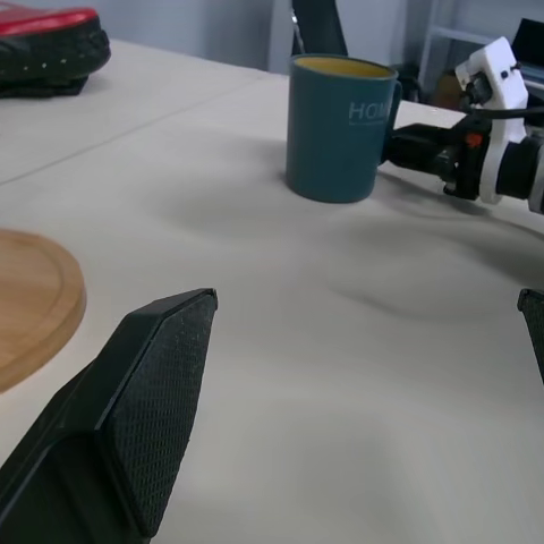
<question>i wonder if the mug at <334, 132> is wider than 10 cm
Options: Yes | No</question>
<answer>No</answer>
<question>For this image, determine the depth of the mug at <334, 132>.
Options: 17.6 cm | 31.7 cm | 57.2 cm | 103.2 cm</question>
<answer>31.7 cm</answer>
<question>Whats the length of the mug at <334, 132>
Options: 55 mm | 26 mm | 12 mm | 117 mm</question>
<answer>117 mm</answer>
